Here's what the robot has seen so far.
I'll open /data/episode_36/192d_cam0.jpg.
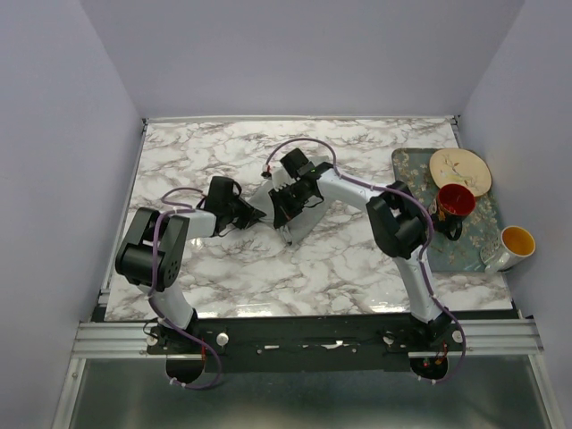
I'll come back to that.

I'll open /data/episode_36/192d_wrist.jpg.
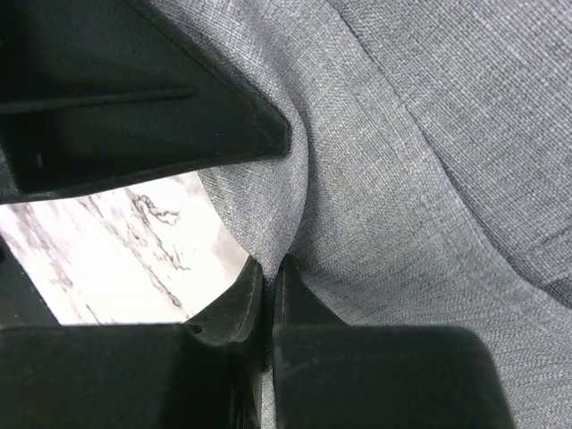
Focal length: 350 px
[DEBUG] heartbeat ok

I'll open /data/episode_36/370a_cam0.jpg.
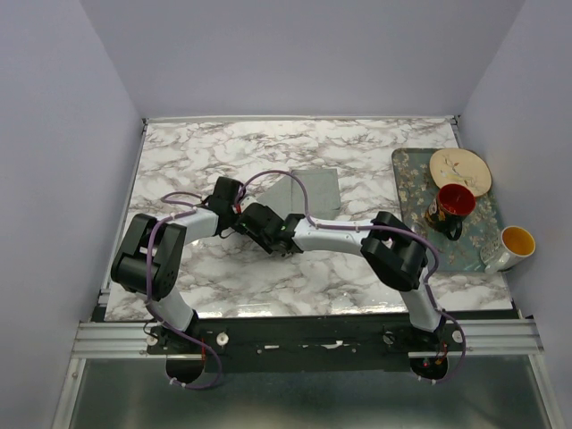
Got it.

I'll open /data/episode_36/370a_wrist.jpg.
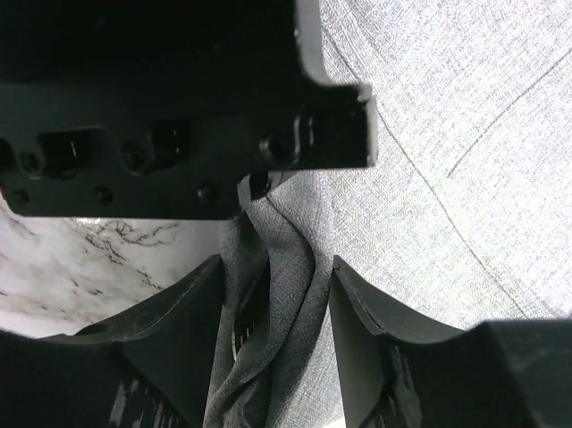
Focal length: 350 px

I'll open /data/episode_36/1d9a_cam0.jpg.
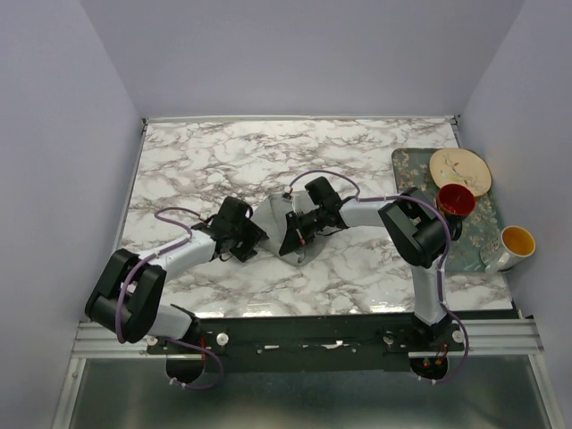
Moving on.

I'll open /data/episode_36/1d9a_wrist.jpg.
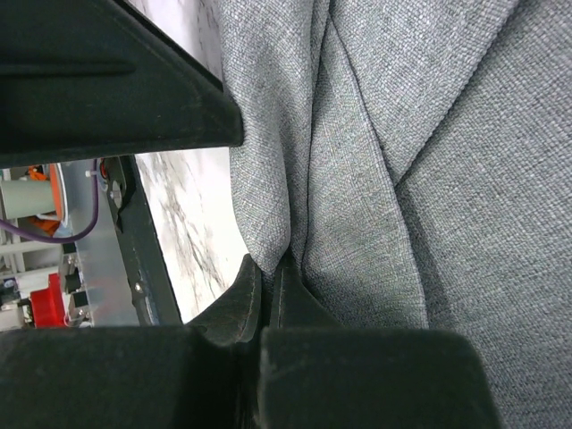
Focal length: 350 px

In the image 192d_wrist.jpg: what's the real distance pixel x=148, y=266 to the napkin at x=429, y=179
17.3 cm
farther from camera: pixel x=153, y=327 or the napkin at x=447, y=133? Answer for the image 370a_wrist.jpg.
the napkin at x=447, y=133
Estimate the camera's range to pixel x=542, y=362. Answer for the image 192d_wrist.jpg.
10.5 cm
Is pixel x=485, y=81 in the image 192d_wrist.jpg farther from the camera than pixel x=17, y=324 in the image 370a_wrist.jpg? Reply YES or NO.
NO
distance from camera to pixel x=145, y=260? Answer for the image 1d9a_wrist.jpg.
35.2 cm
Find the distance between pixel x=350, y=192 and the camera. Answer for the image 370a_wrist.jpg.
16.8 cm
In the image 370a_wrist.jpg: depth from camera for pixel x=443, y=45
16.5 cm
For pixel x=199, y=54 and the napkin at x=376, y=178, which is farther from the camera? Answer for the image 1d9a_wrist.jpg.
pixel x=199, y=54
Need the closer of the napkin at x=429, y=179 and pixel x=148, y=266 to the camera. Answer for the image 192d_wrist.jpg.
the napkin at x=429, y=179
